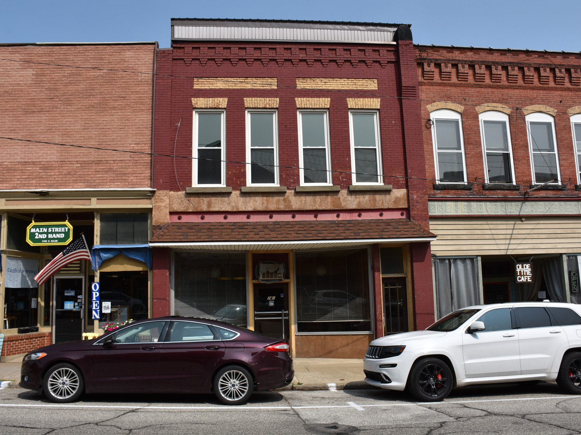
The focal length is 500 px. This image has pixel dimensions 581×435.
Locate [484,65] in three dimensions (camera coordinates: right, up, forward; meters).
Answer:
(5.52, 4.33, 14.24)

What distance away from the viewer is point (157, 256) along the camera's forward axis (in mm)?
12405

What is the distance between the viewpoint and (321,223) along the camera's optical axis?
42.1ft

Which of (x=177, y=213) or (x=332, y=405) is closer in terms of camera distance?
(x=332, y=405)

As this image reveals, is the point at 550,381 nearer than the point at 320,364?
Yes

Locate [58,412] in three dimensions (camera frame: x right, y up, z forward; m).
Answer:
(-3.41, -2.87, 7.34)

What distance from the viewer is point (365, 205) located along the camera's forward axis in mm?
13115

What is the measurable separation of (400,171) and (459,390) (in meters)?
6.00

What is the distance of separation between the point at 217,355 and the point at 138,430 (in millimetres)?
1960

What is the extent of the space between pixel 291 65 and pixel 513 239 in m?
7.72

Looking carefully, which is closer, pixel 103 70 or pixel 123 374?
pixel 123 374

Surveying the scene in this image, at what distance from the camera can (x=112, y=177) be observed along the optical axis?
12.6 meters

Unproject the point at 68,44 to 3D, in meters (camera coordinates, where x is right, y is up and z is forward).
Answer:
(-5.91, 4.60, 13.27)

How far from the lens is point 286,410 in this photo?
7.62 m

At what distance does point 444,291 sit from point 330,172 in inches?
172

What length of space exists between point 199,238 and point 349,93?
5.63 m

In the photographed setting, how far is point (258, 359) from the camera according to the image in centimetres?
812

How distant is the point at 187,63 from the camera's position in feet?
43.8

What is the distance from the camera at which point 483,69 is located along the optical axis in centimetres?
1423

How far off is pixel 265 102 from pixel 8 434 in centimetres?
963

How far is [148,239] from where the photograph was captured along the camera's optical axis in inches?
493
